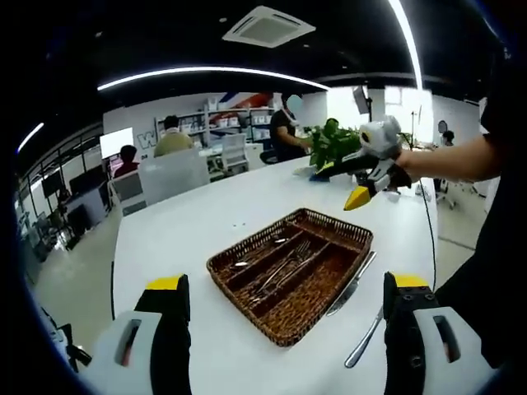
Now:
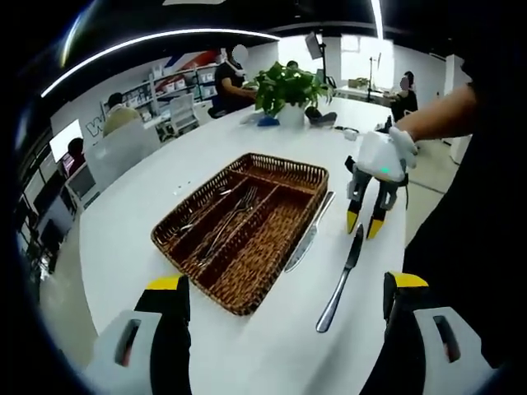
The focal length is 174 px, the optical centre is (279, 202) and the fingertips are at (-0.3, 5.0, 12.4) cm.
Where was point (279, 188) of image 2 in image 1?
[330, 244]
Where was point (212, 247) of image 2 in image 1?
[263, 286]
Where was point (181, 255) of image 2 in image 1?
[235, 287]
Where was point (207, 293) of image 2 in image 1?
[258, 323]
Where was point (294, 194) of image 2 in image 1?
[342, 251]
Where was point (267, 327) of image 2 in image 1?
[305, 358]
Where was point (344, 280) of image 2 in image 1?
[374, 327]
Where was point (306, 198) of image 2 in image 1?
[352, 256]
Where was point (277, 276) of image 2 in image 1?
[319, 317]
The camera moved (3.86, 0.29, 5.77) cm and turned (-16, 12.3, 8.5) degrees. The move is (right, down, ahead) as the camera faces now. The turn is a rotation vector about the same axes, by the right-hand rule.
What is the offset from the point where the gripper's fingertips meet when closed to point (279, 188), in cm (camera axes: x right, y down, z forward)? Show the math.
Match in image 1: (330, 244)
Lens distortion: too large to triangulate
Depth by eye ≈ 36.9 cm
Right of the camera ≈ -0.1 cm
Down from the camera ≈ -3.1 cm
From the fingertips = (right, down, depth) - fingertips = (-0.1, -3.1, 36.9) - (-0.3, 5.0, 12.4) = (0.2, -8.1, 24.5) cm
Would the fingertips close on that exact spot? no
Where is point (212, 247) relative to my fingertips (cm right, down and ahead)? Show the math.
Match in image 1: (263, 286)
Lens distortion: too large to triangulate
Depth by eye ≈ 30.6 cm
Right of the camera ≈ -12.9 cm
Down from the camera ≈ 8.5 cm
From the fingertips = (right, down, depth) - fingertips = (-12.9, 8.5, 30.6) - (-0.3, 5.0, 12.4) = (-12.6, 3.5, 18.2) cm
Would the fingertips close on that exact spot? no
